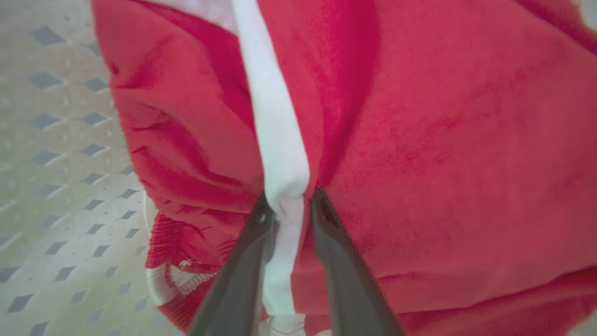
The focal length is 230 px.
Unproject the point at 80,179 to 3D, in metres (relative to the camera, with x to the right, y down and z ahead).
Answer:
(-0.091, 0.007, 0.092)

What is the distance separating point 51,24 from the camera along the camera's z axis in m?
0.061

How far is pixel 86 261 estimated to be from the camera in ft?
0.354

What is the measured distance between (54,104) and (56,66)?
0.013m

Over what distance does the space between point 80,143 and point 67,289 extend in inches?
2.83

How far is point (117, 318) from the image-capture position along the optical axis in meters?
0.122

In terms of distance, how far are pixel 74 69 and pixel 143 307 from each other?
0.133 metres

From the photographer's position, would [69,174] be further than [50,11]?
Yes

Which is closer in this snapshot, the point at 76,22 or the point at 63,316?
the point at 76,22

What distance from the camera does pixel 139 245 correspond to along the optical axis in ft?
0.440

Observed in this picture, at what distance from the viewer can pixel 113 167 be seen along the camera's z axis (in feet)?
0.346

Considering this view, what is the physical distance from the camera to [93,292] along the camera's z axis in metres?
0.114

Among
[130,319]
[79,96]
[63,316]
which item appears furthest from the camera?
[130,319]

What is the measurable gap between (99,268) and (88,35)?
4.43 inches

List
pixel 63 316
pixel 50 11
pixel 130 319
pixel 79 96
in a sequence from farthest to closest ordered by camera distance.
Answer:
pixel 130 319 → pixel 63 316 → pixel 79 96 → pixel 50 11

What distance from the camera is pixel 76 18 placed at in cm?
6.6

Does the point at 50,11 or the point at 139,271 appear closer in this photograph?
the point at 50,11

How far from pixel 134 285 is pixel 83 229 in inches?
2.10

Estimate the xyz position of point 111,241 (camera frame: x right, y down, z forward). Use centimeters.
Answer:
(-9.9, 4.1, 11.9)

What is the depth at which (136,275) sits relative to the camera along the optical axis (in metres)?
0.135

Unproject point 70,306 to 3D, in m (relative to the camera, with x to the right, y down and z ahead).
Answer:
(-0.110, 0.068, 0.103)

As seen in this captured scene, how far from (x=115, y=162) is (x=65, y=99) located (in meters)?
0.038

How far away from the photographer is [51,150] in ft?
0.252
